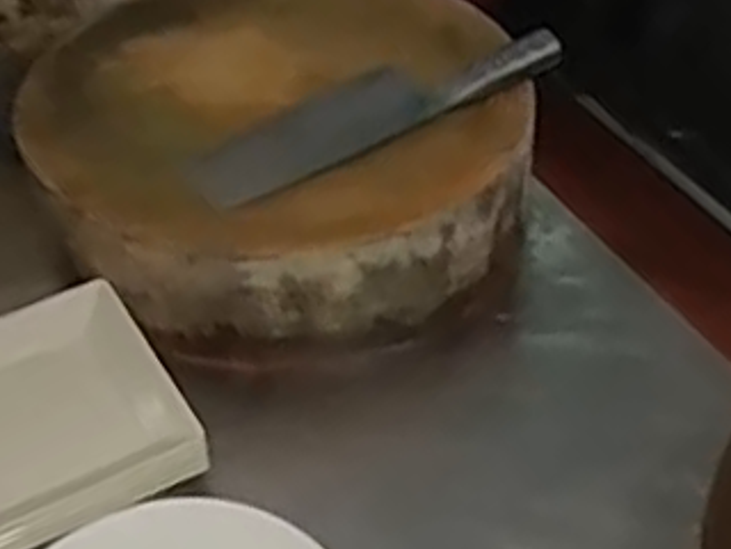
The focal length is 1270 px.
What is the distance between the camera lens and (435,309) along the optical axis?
3.247 feet

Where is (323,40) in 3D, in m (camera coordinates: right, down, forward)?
(-0.036, -0.199, 1.088)

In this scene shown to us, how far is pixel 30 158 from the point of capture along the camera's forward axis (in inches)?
41.80

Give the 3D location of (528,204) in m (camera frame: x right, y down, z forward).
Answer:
(0.144, -0.061, 1.119)

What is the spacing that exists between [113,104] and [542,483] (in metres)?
0.484

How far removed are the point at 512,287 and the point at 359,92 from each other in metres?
0.205

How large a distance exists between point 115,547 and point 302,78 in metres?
0.446

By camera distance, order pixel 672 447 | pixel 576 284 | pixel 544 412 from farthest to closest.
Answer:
pixel 576 284 > pixel 544 412 > pixel 672 447

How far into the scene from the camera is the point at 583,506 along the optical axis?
814 mm

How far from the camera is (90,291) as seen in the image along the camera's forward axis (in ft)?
3.177

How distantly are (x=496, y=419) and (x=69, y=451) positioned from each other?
30.1cm

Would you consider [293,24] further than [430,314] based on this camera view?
Yes

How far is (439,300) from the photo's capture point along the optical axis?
38.79 inches

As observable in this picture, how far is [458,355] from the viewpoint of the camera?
999mm

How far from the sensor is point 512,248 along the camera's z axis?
3.397ft

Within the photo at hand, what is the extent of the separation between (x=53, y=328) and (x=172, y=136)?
0.181 m

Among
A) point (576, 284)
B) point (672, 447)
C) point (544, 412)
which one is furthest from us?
point (576, 284)

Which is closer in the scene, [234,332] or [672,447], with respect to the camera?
[672,447]

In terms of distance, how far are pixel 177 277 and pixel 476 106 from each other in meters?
0.279

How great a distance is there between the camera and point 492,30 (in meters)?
1.142

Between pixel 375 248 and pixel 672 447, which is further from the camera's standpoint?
pixel 375 248

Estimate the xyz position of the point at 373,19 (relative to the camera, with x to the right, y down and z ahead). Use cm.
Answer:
(0.7, -21.8, 109.2)

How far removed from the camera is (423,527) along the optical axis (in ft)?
2.733
